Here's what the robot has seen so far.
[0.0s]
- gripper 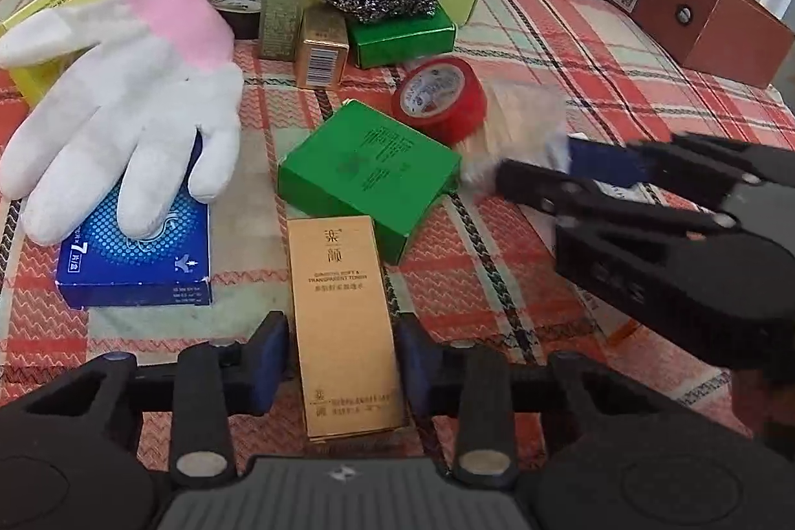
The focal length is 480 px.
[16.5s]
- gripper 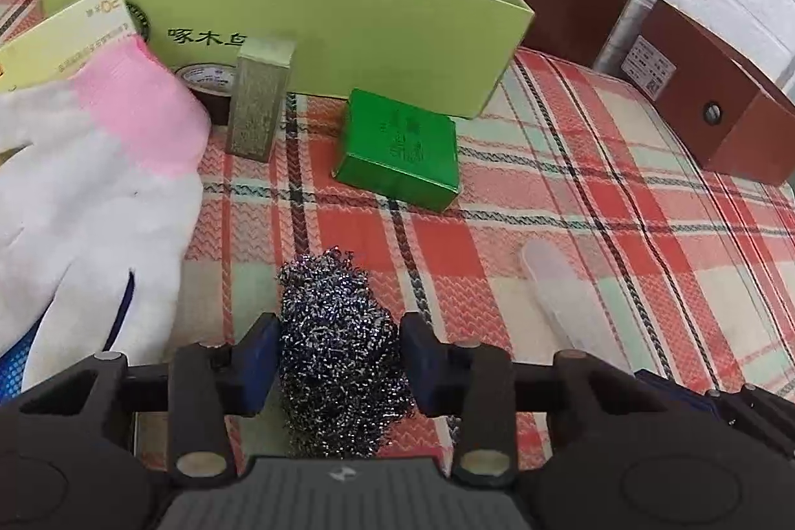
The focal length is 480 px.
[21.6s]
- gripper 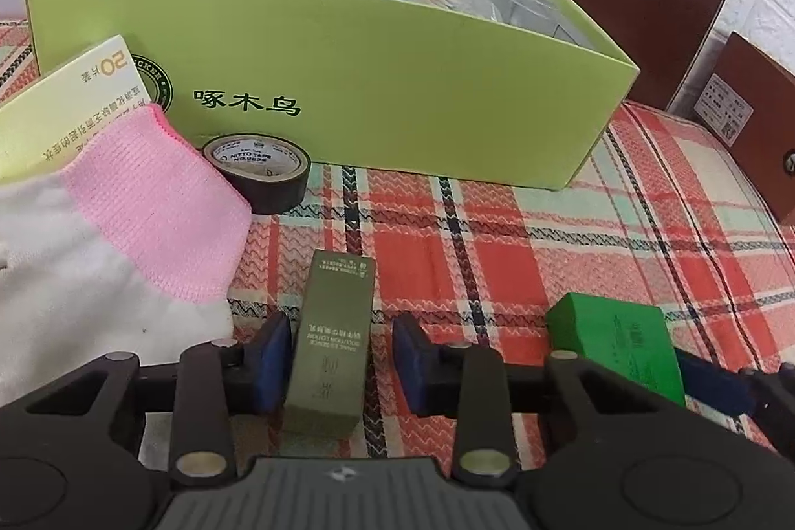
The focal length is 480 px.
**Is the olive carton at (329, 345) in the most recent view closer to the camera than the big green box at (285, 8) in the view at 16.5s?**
Yes.

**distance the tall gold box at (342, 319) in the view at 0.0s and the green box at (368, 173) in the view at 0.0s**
7.3 cm.

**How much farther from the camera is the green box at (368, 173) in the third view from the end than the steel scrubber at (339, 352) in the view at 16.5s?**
6.3 cm.

